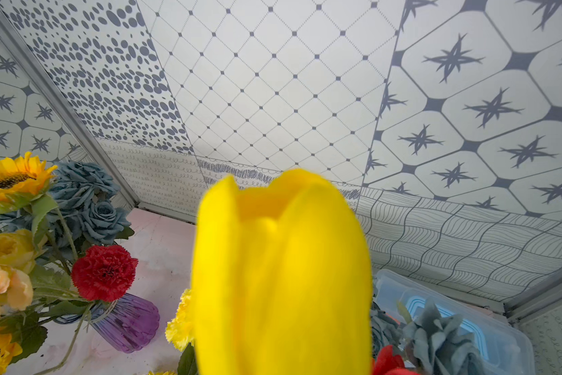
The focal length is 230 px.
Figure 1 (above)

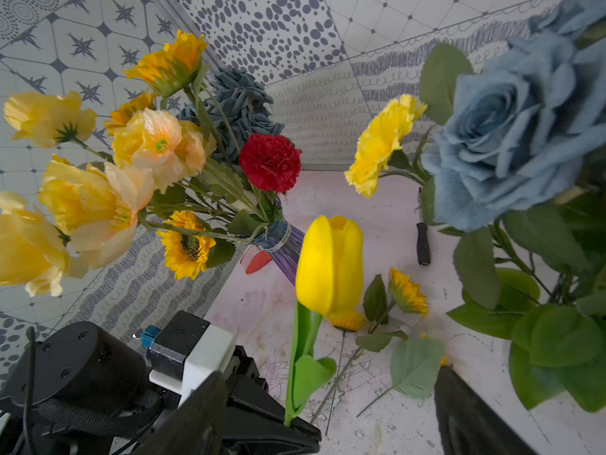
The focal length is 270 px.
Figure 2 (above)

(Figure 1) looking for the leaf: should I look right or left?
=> Left.
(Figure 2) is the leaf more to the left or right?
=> Right.
